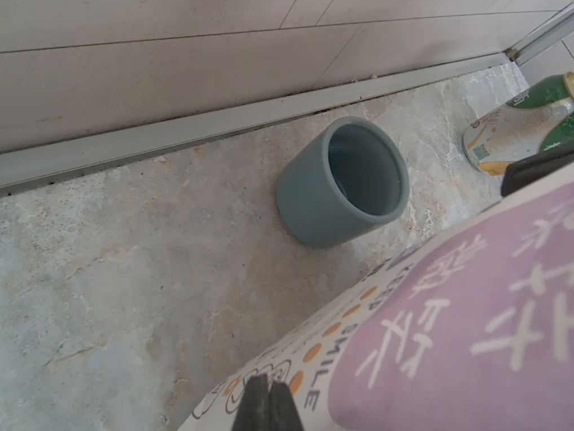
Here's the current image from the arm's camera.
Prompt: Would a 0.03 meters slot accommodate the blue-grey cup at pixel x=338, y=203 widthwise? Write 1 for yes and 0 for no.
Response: 0

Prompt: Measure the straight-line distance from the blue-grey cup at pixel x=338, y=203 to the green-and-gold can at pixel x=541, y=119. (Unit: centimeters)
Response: 27.5 centimeters

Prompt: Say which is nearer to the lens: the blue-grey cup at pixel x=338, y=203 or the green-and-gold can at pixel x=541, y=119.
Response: the blue-grey cup

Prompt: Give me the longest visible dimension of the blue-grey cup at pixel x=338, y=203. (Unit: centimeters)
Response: 10.1 centimeters

